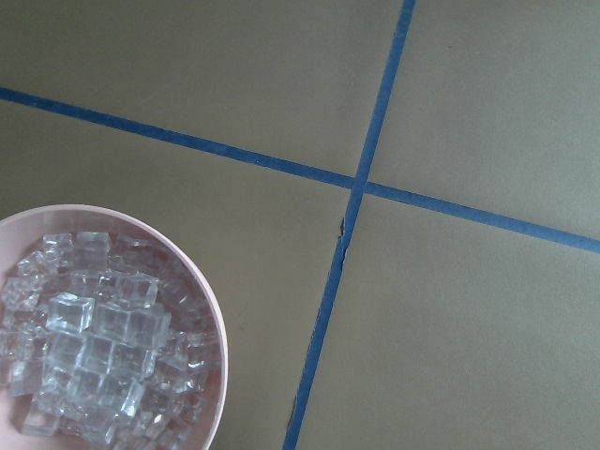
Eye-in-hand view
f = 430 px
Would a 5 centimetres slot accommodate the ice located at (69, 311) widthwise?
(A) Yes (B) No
A
